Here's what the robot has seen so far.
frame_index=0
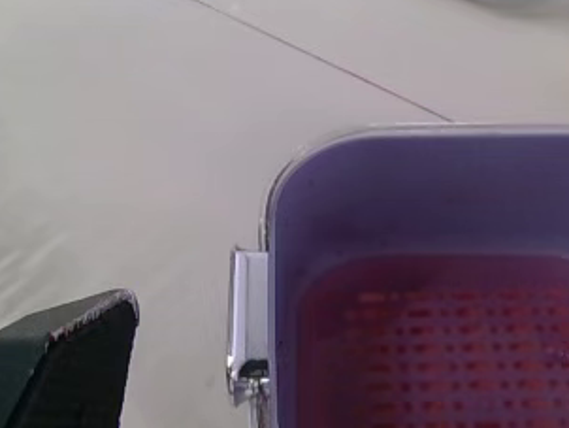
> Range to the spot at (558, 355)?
253 millimeters from the camera.
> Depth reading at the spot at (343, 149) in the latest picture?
I'd say 241 millimeters.
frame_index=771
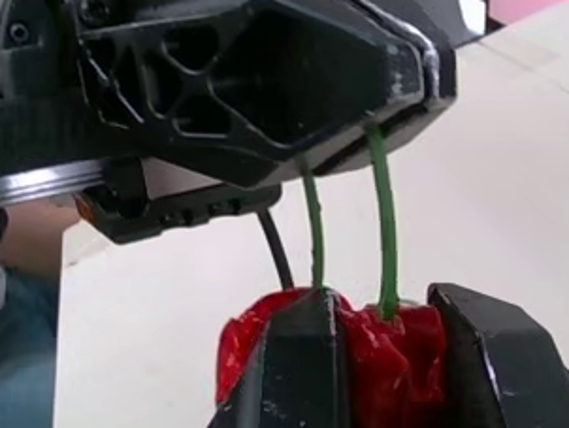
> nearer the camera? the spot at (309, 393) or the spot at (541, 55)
The spot at (309, 393) is closer to the camera.
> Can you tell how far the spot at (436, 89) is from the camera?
The depth is 78 millimeters.
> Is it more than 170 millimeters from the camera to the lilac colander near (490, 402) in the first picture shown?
yes
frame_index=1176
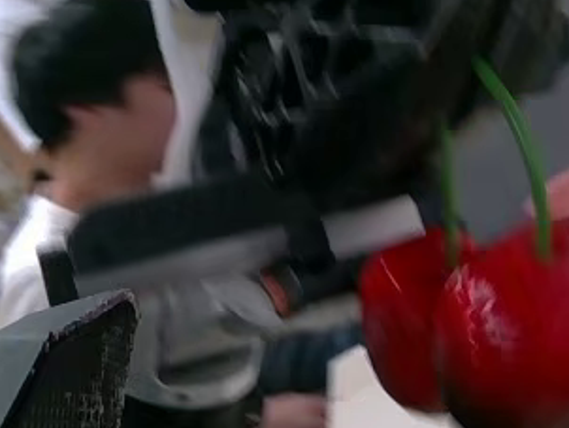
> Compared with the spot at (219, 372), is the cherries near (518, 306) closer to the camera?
yes
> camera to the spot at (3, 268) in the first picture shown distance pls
307 millimeters, roughly.
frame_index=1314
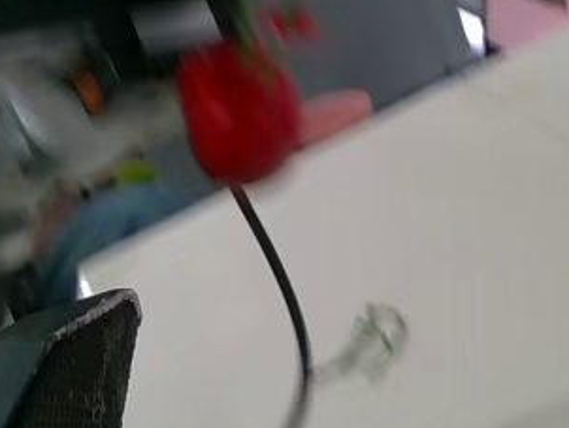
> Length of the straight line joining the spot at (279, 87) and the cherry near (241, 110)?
About 11 millimeters apart.
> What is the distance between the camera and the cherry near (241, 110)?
It's 166 millimeters away.
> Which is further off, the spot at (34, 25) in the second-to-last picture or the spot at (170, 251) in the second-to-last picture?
Probably the spot at (34, 25) in the second-to-last picture.
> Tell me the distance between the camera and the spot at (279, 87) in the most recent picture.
I'd say 170 millimeters.
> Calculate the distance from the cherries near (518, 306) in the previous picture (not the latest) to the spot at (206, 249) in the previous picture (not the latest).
I'd say 69 millimeters.
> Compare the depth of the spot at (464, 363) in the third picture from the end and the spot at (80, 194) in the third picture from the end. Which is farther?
The spot at (80, 194) in the third picture from the end is more distant.
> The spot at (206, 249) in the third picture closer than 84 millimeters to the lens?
no
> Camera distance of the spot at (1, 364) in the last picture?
About 73 millimeters from the camera.
